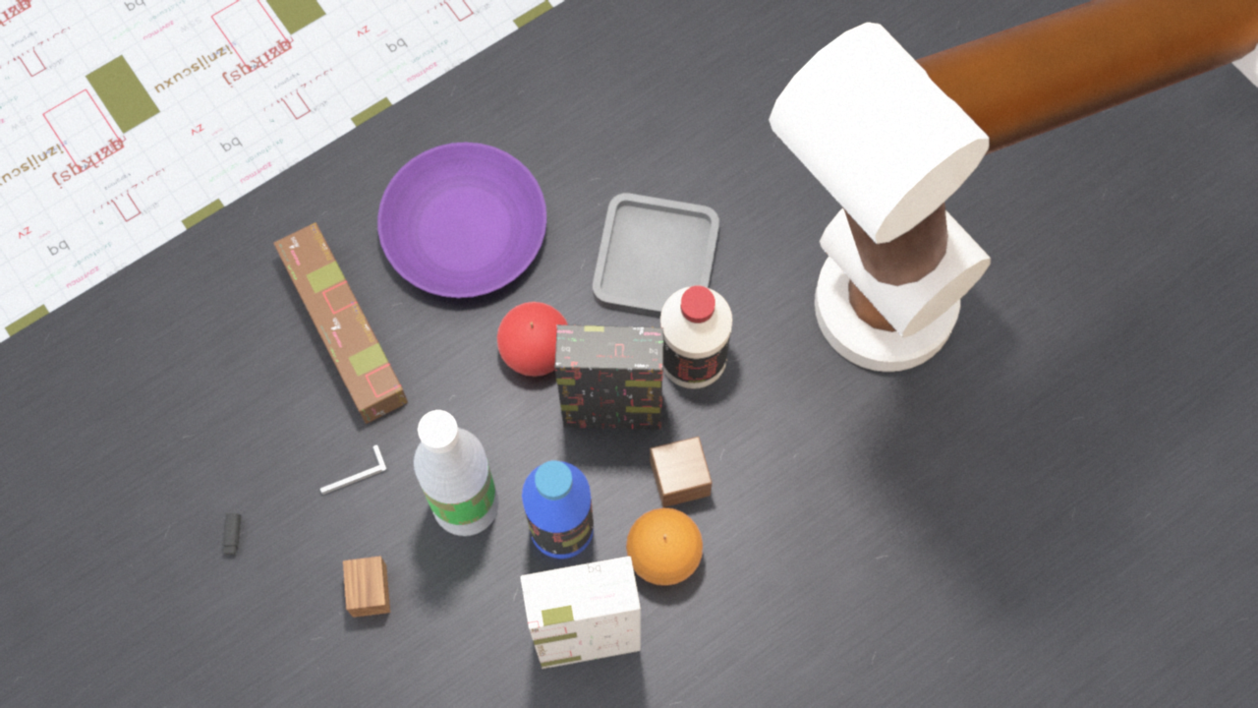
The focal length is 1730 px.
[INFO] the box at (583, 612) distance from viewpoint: 134 cm
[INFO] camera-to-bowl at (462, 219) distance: 165 cm
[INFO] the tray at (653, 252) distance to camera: 164 cm
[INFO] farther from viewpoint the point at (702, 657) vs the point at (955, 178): the point at (702, 657)
